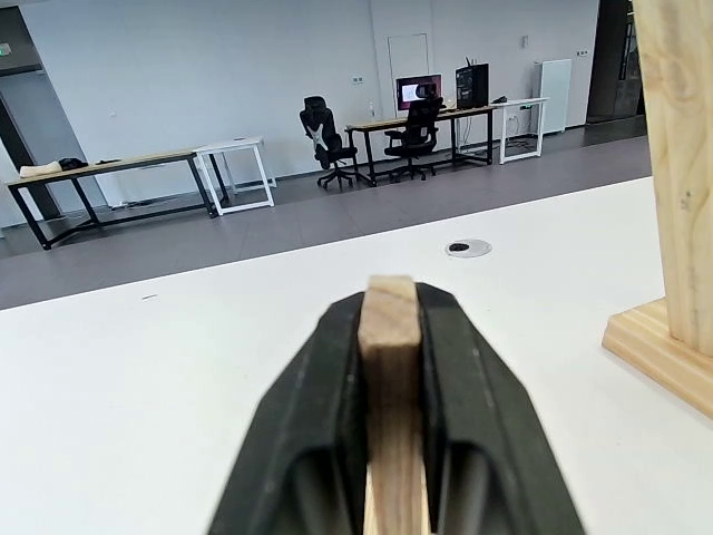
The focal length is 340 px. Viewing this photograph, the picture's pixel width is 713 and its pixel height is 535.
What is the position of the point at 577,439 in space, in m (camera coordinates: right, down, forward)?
(0.120, 0.093, 0.203)

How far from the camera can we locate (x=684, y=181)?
16.7cm

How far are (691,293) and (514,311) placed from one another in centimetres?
14.8

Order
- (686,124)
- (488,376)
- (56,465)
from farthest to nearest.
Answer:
(56,465) → (686,124) → (488,376)

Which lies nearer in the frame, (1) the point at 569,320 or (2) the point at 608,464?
(2) the point at 608,464

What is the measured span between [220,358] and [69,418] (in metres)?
0.116

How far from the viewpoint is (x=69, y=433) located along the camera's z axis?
0.834 ft

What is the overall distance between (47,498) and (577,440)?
330 millimetres

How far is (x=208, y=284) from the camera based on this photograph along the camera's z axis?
463 mm

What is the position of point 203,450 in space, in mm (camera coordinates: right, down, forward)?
(-118, 113, 229)

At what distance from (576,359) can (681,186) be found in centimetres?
14.2

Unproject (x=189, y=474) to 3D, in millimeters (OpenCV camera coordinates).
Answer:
(-119, 121, 214)

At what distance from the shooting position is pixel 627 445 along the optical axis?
0.642 ft

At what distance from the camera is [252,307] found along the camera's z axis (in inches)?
15.58

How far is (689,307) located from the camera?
0.648 ft

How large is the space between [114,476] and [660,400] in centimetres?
35.8

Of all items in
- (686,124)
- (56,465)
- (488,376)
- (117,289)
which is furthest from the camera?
(117,289)

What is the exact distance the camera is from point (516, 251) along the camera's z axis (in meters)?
0.455

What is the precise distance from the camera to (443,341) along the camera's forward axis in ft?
0.221

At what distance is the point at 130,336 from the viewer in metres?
0.369

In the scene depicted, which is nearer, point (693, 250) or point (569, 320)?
point (693, 250)

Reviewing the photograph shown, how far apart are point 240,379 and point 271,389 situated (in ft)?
0.827

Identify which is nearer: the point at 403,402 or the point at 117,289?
the point at 403,402
